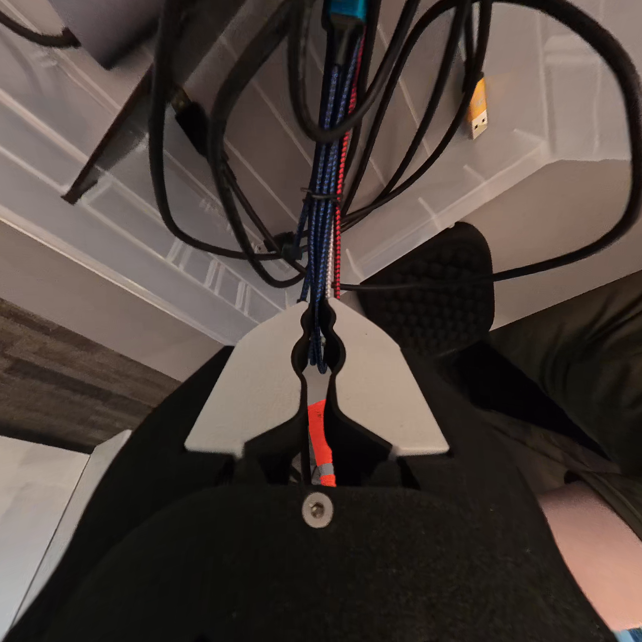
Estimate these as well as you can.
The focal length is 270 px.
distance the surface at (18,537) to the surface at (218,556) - 2.570 meters
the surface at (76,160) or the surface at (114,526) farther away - the surface at (76,160)
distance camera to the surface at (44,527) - 1.634 meters
